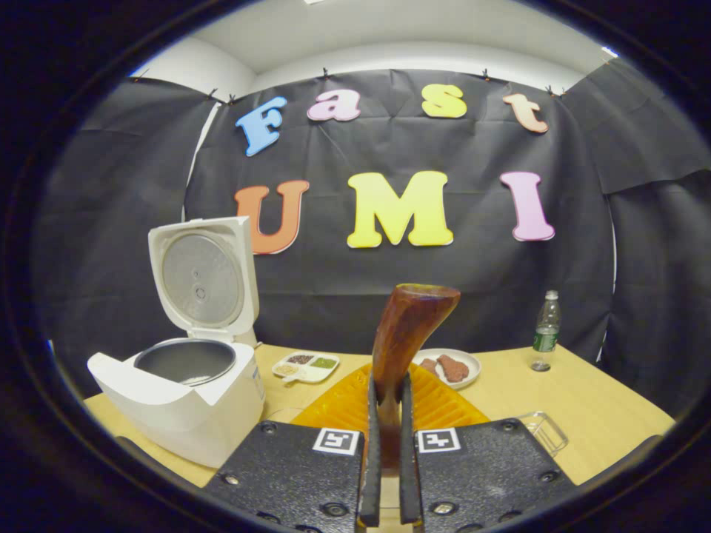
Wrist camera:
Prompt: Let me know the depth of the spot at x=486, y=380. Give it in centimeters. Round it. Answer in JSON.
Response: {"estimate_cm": 43}

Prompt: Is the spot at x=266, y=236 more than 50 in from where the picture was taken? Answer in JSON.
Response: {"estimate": false}

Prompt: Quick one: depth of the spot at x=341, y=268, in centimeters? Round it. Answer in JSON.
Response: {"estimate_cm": 79}

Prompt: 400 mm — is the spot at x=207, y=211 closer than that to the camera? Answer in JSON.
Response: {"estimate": false}

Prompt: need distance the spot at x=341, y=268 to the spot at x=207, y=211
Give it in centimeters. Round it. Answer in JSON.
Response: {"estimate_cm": 59}

